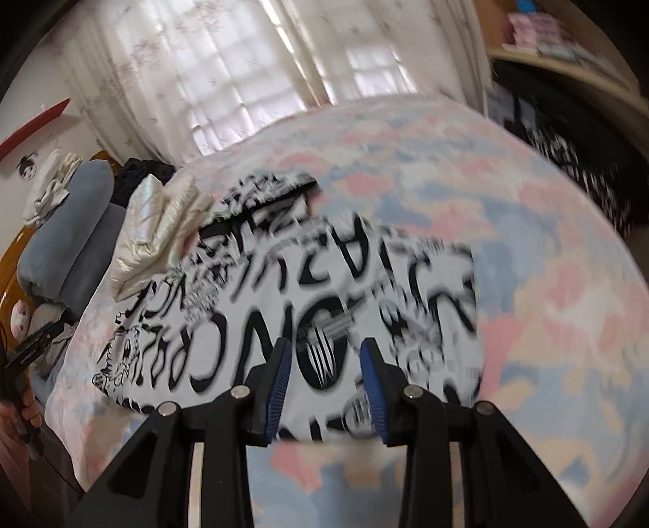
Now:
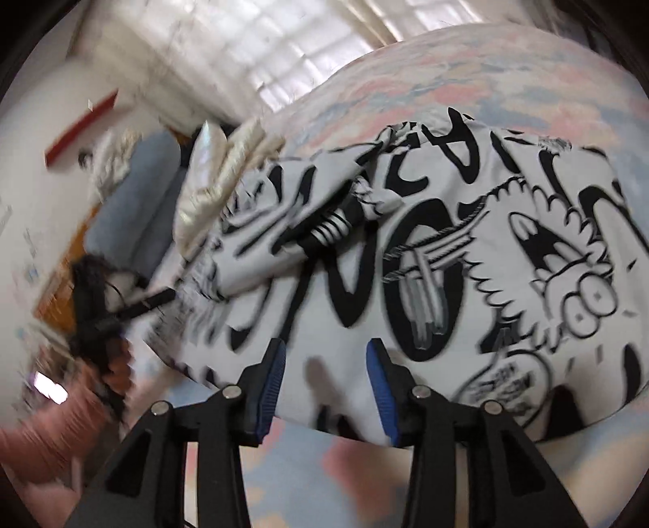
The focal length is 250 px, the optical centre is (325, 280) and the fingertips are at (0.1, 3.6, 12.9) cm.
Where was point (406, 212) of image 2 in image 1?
[313, 300]
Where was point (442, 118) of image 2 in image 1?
[347, 222]
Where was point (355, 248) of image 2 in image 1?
[279, 322]
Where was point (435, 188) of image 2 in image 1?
[333, 283]
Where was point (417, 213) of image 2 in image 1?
[320, 302]
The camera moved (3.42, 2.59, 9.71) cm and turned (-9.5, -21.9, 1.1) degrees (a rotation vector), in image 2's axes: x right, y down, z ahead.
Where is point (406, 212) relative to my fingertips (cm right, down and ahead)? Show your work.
Same point in image 1: (313, 300)
Lens distortion: too large to triangulate
Estimated depth ≈ 16.7 cm
Right of the camera ≈ 5.8 cm
Down from the camera ≈ -4.8 cm
Offset = (right, down, depth) − fingertips = (5.8, -4.8, 16.7) − (0.1, 3.6, 12.9) = (5.7, -8.4, 3.8) cm
Between the fingers? no
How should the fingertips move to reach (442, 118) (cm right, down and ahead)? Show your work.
Same point in image 1: (347, 222)
Lens distortion: too large to triangulate
Estimated depth ≈ 18.2 cm
Right of the camera ≈ 11.2 cm
Down from the camera ≈ -15.5 cm
Offset = (right, down, depth) − fingertips = (11.2, -15.5, 18.2) − (0.1, 3.6, 12.9) = (11.1, -19.1, 5.3) cm
Between the fingers? no
